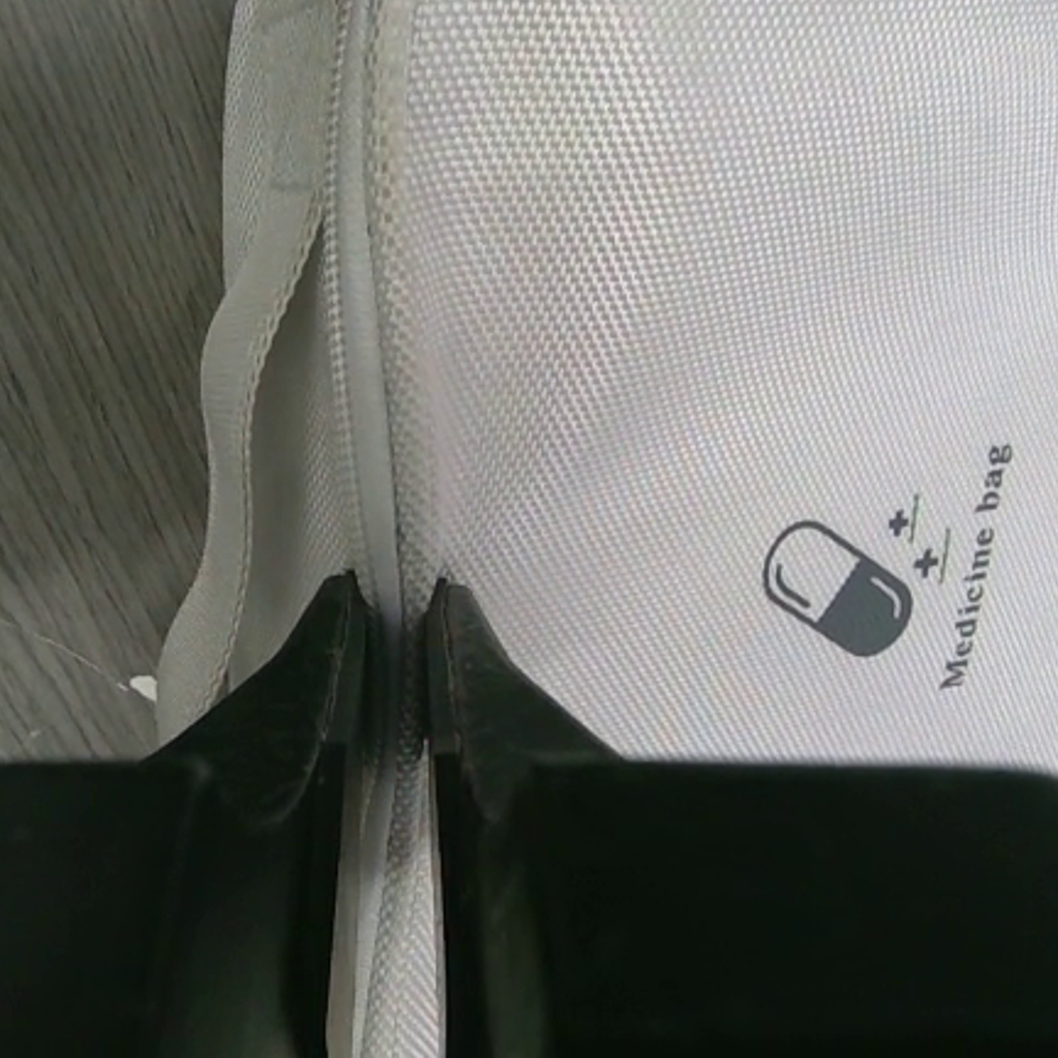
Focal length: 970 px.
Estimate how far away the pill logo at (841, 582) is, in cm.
17.6
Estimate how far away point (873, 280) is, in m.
0.15
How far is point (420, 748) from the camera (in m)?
0.14
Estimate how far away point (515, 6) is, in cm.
11.6
